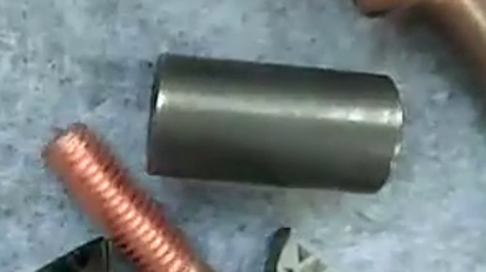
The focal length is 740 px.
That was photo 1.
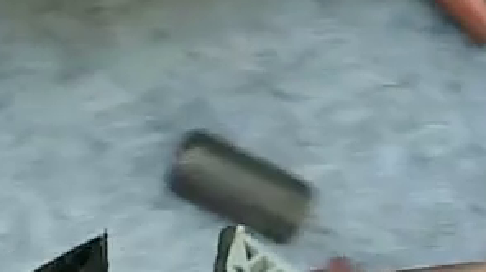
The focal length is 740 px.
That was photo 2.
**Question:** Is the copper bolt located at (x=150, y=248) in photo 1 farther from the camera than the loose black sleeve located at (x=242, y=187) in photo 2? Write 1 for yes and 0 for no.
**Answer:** 0

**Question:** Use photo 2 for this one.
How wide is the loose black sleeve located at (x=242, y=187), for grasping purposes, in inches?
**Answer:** 0.6in

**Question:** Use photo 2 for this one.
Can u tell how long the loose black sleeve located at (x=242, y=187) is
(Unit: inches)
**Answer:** 1.3in

